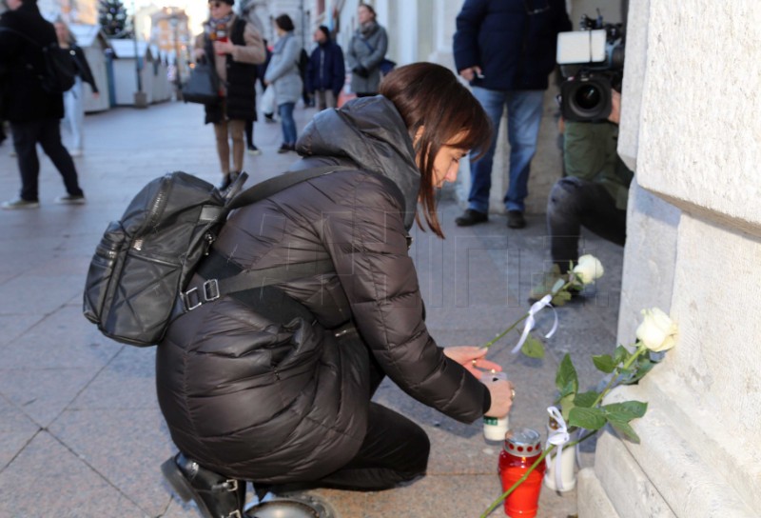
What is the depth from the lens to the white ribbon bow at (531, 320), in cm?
213.9
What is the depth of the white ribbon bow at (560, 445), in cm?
194.1
